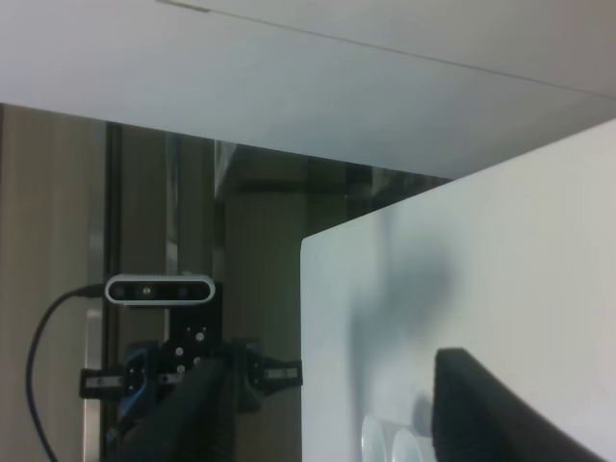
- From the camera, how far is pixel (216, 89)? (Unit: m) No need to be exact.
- 0.57 m.
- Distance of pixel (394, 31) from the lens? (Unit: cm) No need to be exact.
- 45 cm.
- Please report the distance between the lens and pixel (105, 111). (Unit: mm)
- 638 mm.
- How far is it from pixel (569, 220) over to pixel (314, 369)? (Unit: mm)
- 592 mm.
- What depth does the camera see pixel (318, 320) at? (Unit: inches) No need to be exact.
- 32 in.
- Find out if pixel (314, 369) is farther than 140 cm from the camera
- No.
